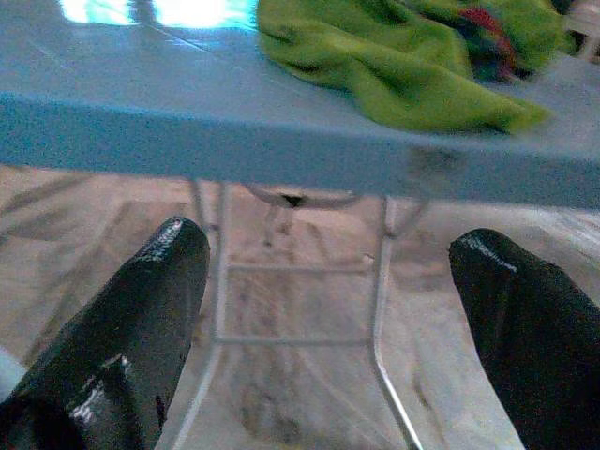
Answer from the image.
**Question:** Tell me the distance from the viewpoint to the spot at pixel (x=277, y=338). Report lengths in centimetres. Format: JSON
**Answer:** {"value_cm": 82.2}

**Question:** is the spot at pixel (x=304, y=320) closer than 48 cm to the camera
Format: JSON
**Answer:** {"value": false}

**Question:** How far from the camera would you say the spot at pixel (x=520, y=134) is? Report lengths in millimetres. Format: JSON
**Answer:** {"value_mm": 216}

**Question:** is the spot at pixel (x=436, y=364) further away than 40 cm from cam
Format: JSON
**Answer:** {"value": true}

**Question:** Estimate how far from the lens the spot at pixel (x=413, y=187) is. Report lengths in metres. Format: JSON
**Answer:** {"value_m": 0.211}

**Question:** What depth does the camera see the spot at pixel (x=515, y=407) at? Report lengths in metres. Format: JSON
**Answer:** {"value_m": 0.075}

